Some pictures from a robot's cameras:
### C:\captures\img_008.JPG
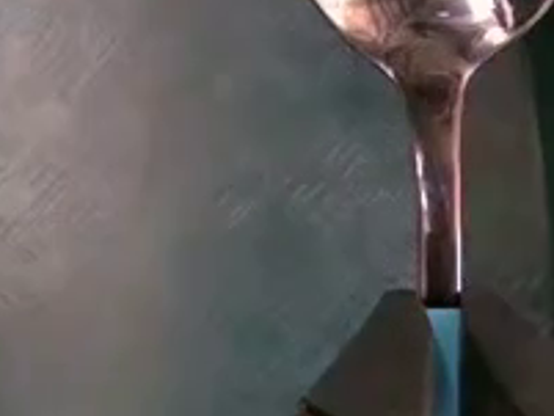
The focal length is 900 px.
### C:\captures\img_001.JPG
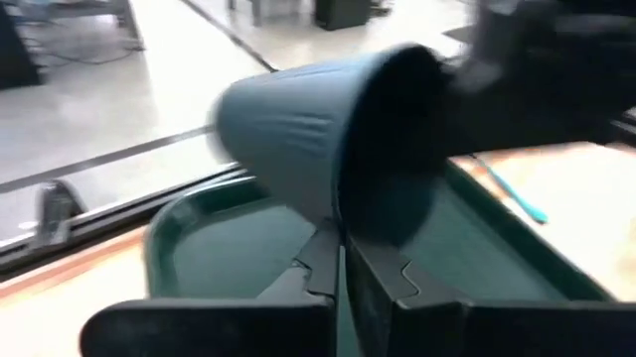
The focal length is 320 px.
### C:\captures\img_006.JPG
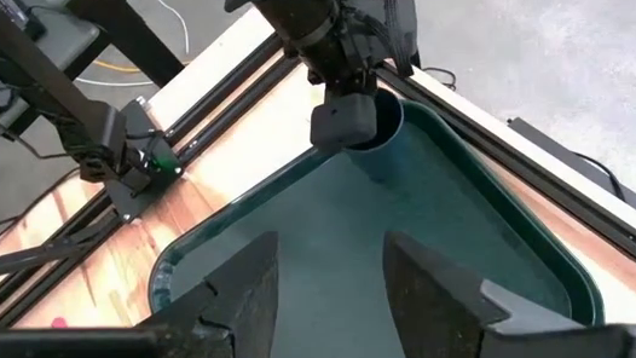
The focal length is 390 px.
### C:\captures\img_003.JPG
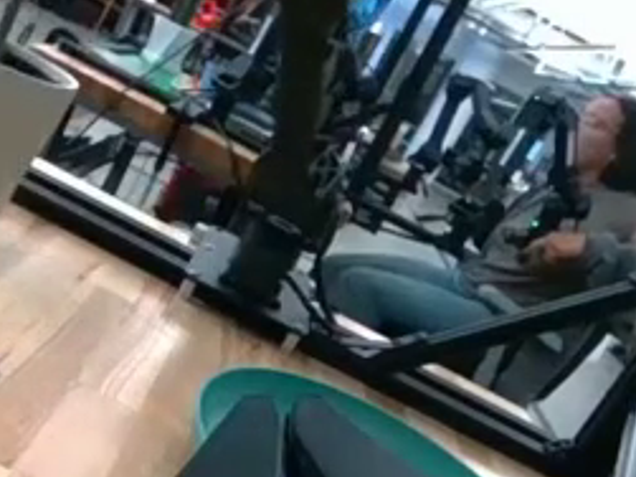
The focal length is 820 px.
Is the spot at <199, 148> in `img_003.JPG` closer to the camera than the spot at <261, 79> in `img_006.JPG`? No
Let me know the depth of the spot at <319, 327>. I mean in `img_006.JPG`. 45.5 centimetres
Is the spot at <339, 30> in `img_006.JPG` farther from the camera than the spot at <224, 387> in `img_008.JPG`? Yes
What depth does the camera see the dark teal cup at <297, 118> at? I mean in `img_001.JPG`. 11.6 centimetres
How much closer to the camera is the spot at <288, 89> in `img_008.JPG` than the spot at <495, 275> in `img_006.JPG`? 28.1 centimetres
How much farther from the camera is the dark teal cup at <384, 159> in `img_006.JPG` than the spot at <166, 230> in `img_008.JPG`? 38.4 centimetres
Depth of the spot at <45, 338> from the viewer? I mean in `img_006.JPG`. 3.3 centimetres
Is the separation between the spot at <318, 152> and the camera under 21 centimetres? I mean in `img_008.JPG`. Yes
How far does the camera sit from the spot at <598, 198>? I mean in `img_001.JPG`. 41.3 centimetres
